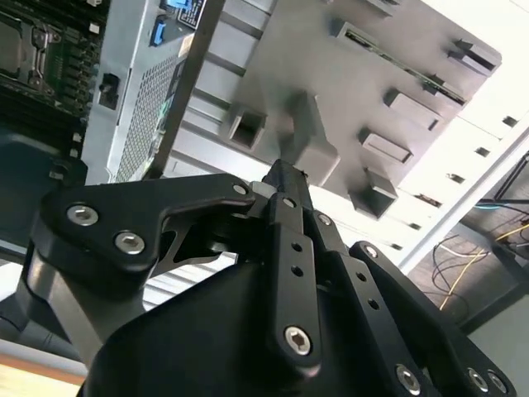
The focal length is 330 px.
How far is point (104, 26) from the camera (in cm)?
29.7
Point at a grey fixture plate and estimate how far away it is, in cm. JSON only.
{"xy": [298, 58], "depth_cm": 31.9}
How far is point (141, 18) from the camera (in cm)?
16.1
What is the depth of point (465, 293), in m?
1.657
